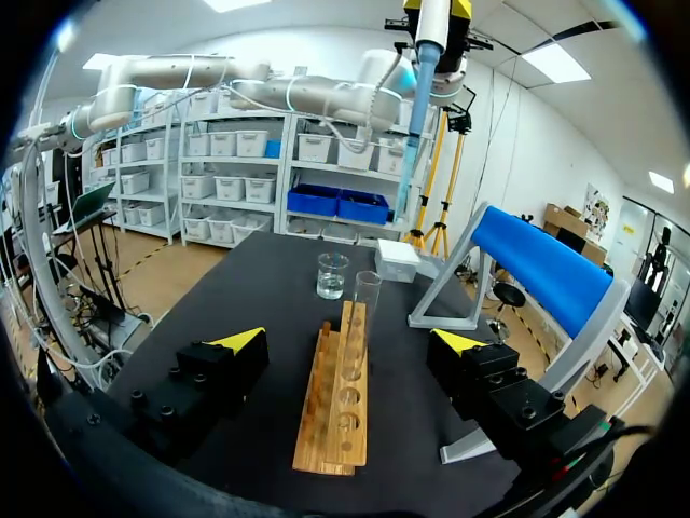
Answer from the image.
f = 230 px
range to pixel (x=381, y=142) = 1.63 meters
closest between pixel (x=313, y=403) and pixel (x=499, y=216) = pixel (x=313, y=403)
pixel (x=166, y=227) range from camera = 2.11 meters
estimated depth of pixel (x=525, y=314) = 1.84 meters
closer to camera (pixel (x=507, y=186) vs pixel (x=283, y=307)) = pixel (x=283, y=307)
